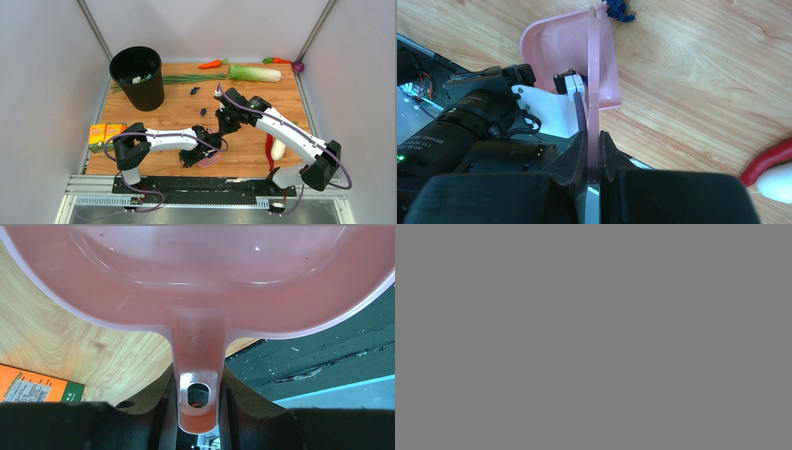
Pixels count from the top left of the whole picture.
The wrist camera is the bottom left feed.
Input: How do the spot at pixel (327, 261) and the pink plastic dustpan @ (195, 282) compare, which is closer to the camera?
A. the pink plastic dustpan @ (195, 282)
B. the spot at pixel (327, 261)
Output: B.
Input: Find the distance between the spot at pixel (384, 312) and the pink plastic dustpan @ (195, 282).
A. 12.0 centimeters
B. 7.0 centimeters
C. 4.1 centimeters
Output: A.
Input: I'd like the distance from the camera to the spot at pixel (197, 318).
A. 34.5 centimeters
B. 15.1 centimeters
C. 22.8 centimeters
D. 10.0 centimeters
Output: D.
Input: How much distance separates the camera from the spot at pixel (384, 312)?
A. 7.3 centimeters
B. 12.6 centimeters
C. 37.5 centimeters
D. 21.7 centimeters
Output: B.
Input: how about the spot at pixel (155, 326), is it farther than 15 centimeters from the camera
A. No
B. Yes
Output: A.
